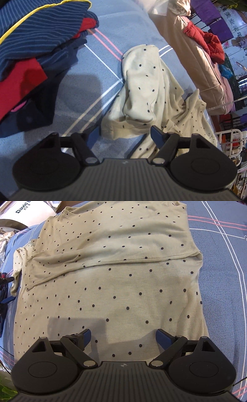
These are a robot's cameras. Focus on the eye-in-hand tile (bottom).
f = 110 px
What distance separates the surface at [64, 275] from the camera? Report lengths in cm. Roughly is fine. Return JSON.
Answer:
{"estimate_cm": 20}
Ranking the surface at [31, 300] and the surface at [196, 270] by distance from the camera, which comes out farther? Return JSON.
Answer:
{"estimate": "surface at [31, 300]"}
Give me the range from the camera to the surface at [166, 220]. Report lengths in cm. Roughly is fine. Return JSON.
Answer:
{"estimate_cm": 16}
